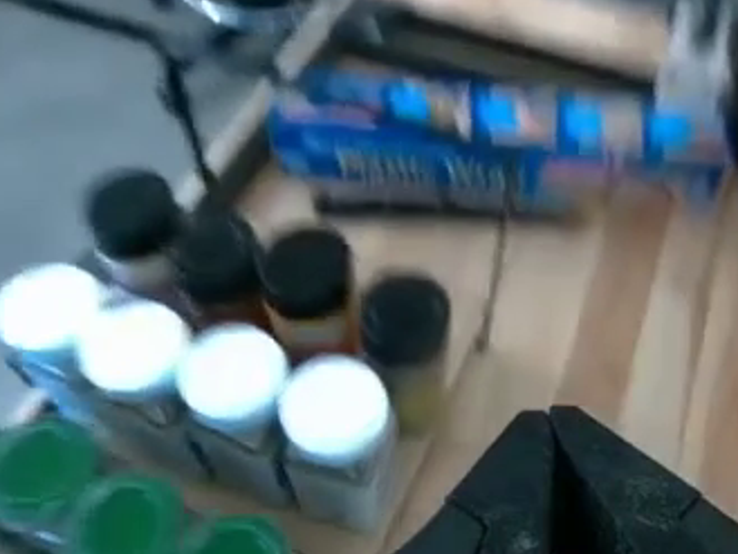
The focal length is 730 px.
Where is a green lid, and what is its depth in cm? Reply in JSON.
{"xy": [124, 528], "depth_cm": 26.9}
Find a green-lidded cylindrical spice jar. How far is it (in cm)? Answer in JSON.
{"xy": [39, 463], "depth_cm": 27.8}
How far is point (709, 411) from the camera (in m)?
0.479
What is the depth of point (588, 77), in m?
0.655
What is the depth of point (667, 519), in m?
0.069
